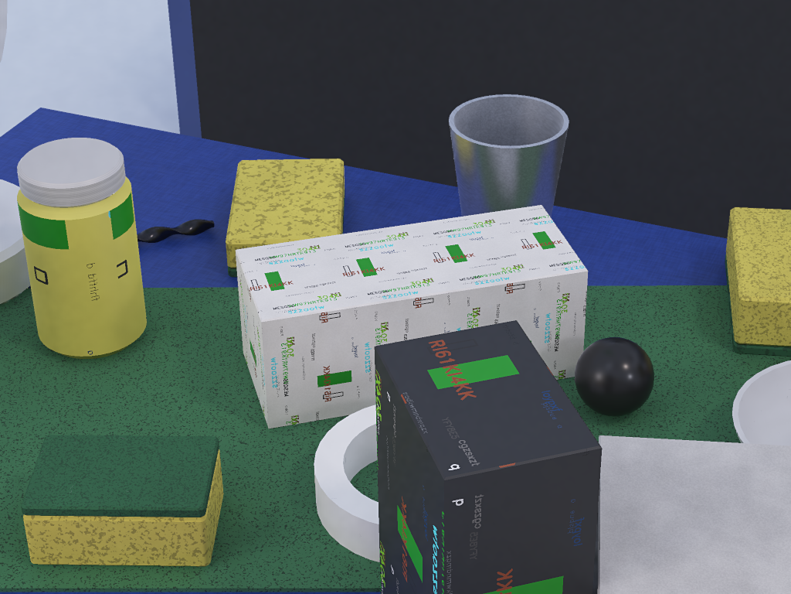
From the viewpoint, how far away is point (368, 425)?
2.785ft

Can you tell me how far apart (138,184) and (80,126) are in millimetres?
105

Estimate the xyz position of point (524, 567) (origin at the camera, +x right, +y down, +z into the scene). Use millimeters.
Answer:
(51, 107, 650)

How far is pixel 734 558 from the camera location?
682 mm

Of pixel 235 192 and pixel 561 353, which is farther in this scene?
pixel 235 192

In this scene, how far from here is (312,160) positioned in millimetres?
1096

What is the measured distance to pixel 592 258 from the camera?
1.036 m

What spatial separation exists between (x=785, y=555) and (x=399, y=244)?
1.019 ft

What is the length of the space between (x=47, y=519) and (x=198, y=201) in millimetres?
368

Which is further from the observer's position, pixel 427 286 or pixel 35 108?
pixel 35 108

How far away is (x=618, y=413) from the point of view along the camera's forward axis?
877 mm

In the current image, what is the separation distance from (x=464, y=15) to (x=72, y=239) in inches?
20.95

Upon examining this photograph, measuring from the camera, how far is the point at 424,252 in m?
0.903

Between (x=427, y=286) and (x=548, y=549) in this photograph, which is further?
(x=427, y=286)

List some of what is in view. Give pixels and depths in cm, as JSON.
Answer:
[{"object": "jar", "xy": [81, 247], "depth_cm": 89.9}, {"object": "ball", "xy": [614, 377], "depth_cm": 86.5}]

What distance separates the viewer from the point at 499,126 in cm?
104.4

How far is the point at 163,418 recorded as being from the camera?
897 mm

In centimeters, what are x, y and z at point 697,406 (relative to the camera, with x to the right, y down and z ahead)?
(16.5, 6.0, 89.9)
